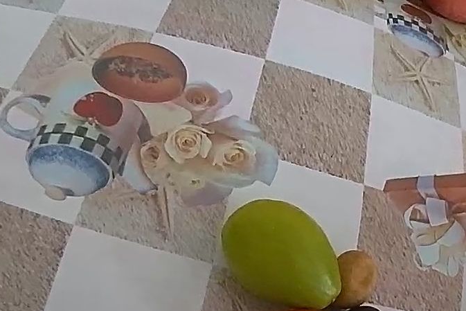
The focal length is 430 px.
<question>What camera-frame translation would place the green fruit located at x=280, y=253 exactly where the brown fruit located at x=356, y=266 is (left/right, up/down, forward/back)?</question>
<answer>right 35 millimeters; down 8 millimeters; forward 14 millimeters</answer>
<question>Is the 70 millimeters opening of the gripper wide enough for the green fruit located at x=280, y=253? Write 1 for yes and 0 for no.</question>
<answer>1</answer>
